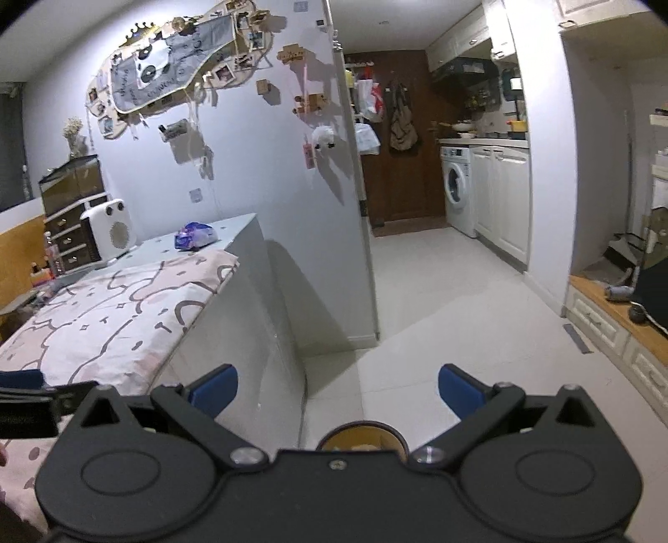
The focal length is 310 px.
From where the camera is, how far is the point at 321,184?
118.3cm

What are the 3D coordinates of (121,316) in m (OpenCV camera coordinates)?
(-0.424, 0.052, 0.491)

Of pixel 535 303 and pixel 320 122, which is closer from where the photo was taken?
pixel 320 122

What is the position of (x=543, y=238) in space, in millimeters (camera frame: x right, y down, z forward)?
(1167, -295, 1496)

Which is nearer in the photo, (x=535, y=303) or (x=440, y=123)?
(x=535, y=303)

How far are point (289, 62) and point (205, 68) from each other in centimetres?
35.3

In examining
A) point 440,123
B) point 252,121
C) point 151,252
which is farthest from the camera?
point 440,123

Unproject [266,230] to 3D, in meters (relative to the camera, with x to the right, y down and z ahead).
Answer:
(-0.307, -0.247, 1.256)

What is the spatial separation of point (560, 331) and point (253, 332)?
145.4 cm

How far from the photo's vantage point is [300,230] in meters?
1.264

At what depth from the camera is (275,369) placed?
0.970 meters

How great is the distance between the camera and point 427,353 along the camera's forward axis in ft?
4.559

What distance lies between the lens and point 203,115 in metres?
1.027

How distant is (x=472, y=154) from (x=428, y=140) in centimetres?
92.4

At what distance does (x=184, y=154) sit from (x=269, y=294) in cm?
70.6

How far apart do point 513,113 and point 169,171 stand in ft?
8.602

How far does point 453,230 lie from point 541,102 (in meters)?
1.762

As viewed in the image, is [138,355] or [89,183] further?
[89,183]

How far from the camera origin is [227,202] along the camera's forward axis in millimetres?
1196

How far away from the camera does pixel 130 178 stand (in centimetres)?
111.1

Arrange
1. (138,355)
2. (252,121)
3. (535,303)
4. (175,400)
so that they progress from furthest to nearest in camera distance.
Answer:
(535,303) → (252,121) → (138,355) → (175,400)

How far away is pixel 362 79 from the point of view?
255.3 centimetres

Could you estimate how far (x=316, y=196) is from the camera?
3.951 feet
